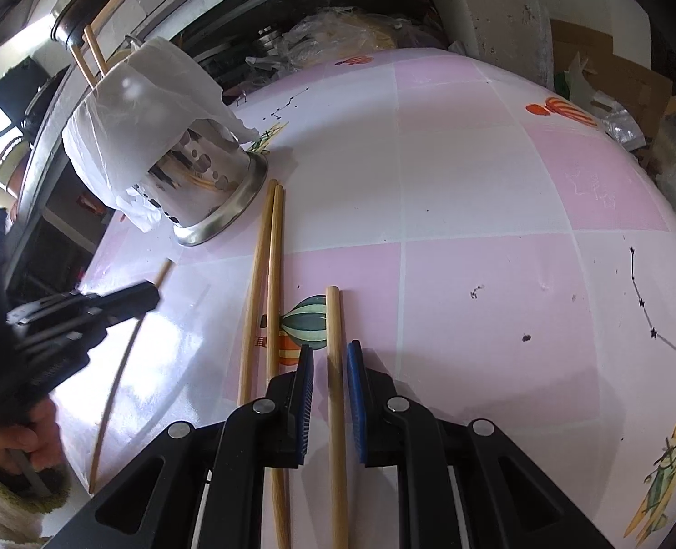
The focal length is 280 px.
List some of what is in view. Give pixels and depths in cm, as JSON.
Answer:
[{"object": "printed hot-air balloon", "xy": [304, 323], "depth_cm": 14.7}, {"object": "pink-and-white checked tablecloth", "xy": [490, 175], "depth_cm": 14.9}]

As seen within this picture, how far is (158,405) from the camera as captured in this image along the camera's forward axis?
15.6cm

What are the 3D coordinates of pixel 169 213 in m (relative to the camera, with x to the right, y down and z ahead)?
(-0.145, -0.055, 0.206)

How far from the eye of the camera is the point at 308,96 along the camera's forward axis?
30.2 centimetres

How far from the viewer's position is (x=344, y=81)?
0.293 metres

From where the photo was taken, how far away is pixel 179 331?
18.3cm

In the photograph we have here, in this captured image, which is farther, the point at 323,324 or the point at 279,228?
the point at 279,228

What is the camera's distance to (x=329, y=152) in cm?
21.7

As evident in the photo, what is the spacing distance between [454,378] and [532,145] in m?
0.167

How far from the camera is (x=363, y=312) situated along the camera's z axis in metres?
0.138

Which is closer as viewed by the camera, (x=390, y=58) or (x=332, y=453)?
(x=332, y=453)

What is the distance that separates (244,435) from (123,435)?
0.655 feet

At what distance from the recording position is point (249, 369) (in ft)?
0.467

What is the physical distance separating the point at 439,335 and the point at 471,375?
0.023 m

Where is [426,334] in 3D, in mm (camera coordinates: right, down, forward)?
(40, 27, 121)

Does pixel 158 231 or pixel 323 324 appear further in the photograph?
pixel 158 231

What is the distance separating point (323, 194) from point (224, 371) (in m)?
0.135

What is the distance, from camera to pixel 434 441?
62mm
